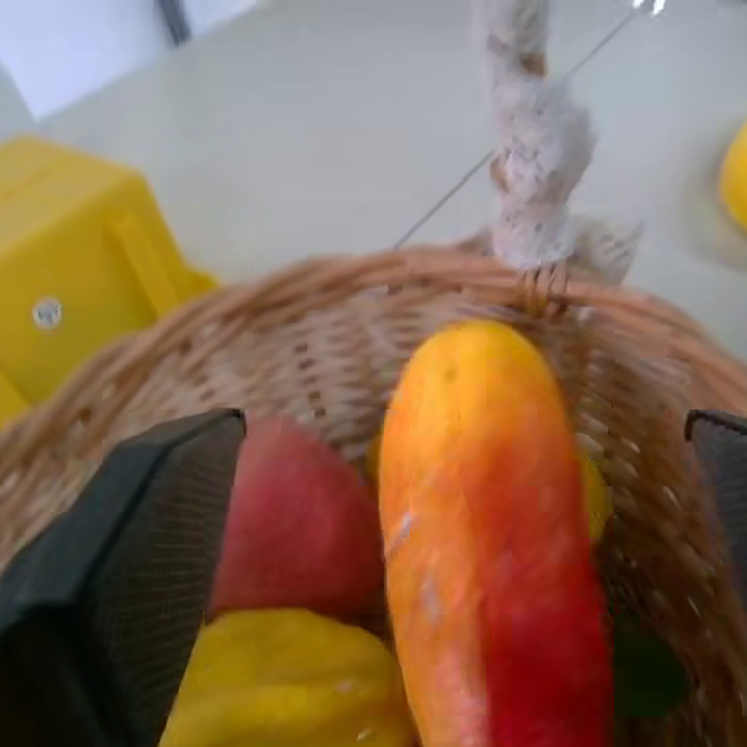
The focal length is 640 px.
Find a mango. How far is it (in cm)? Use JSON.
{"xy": [488, 528], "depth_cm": 13.2}
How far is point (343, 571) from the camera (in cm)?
17.6
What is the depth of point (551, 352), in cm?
17.6
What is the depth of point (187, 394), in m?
0.200
